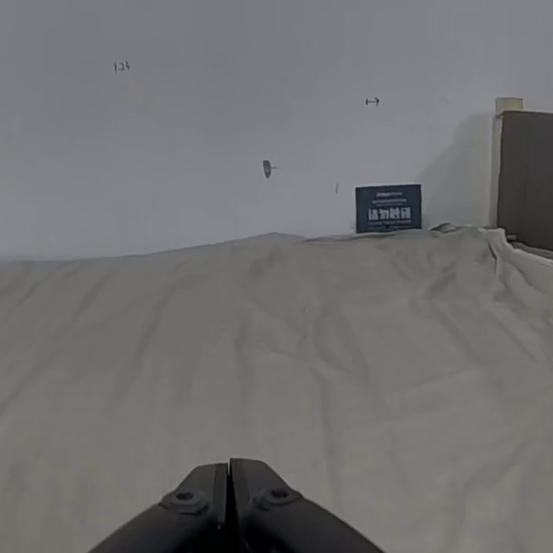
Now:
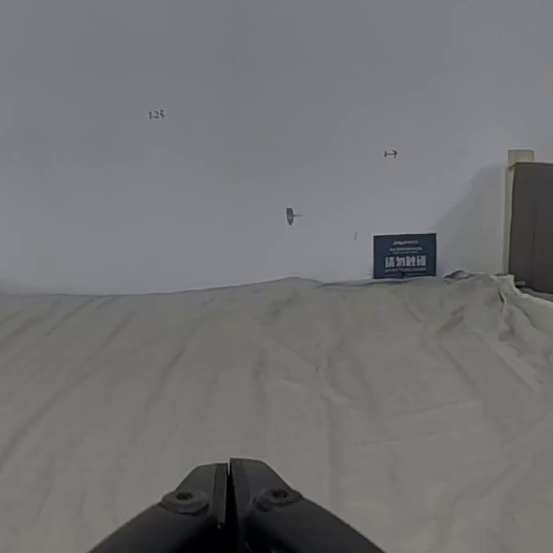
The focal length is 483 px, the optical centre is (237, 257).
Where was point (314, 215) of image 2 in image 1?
[292, 168]
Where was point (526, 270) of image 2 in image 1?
[516, 223]
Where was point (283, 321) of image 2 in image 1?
[265, 282]
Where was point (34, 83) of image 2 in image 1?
out of view
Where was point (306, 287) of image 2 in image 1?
[287, 243]
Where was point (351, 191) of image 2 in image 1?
[332, 141]
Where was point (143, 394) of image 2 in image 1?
[118, 374]
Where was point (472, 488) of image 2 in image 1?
[481, 474]
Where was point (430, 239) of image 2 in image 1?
[414, 190]
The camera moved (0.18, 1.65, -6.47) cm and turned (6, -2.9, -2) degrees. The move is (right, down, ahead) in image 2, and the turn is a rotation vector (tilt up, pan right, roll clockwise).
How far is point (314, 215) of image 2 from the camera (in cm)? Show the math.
Same point in image 1: (292, 168)
Lens distortion: small
Without the rotation = (292, 168) rotated by (-6, 2.9, 2) degrees = (318, 221)
Shift in y = 221 - 215 = 6 px, too small to triangulate
Depth by eye ≈ 125.6 cm
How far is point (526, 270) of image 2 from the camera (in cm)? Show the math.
Same point in image 1: (516, 223)
Lens distortion: too large to triangulate
Depth by eye ≈ 101.8 cm
